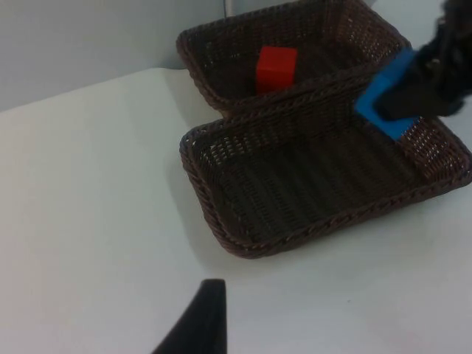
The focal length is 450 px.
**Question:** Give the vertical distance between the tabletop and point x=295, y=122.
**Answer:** Approx. 40 mm

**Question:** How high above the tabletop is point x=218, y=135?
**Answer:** Approx. 52 mm

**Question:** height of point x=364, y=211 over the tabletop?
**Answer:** Approx. 61 mm

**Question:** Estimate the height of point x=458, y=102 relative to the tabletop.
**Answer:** Approx. 208 mm

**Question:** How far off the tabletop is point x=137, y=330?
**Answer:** Approx. 0 mm

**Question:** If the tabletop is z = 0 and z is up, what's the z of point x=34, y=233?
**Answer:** Approx. 0 mm

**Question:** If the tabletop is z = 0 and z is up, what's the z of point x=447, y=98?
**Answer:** Approx. 213 mm

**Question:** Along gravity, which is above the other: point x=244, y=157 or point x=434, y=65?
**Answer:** Point x=434, y=65

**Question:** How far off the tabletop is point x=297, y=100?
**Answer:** Approx. 63 mm

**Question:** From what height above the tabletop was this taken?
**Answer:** Approx. 432 mm

